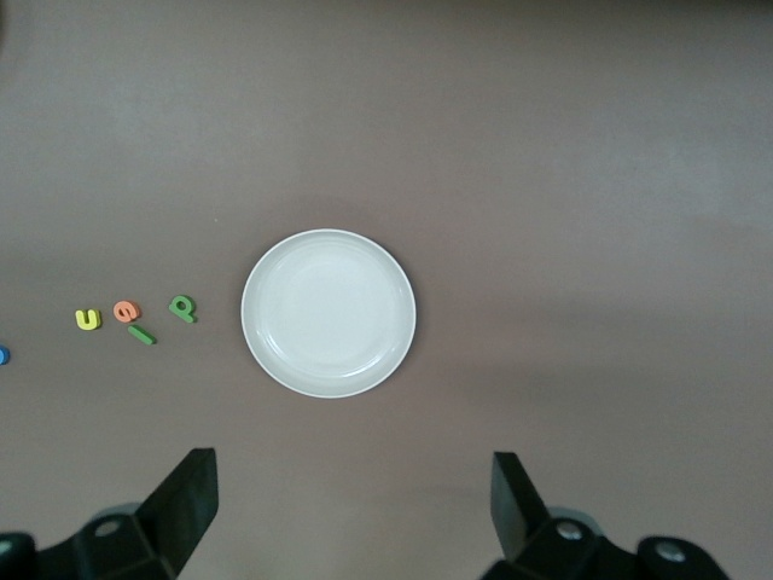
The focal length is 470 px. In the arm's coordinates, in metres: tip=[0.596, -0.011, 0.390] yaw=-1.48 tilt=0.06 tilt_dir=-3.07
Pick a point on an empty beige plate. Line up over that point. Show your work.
Empty beige plate: pixel (329, 312)
Where the gripper would land: (377, 286)
Error right in the image ~ -0.058 m
Error up in the image ~ -0.030 m
Image right, in the arm's axes = (cos(yaw), sin(yaw)) = (cos(-1.48), sin(-1.48)) = (0.091, -0.996)
Image up, in the arm's axes = (-sin(yaw), cos(yaw)) = (0.996, 0.091)
Move = error right * image right + error up * image up = -0.058 * (0.091, -0.996) + (-0.030) * (0.996, 0.091) = (-0.035, 0.055) m
New position = tip + move = (0.596, -0.011) + (-0.035, 0.055) = (0.561, 0.044) m
Distance to move = sqrt((-0.035)**2 + 0.055**2) = 0.065 m
Lined up before moving (within 0.02 m)? 0.065 >= 0.02, so no
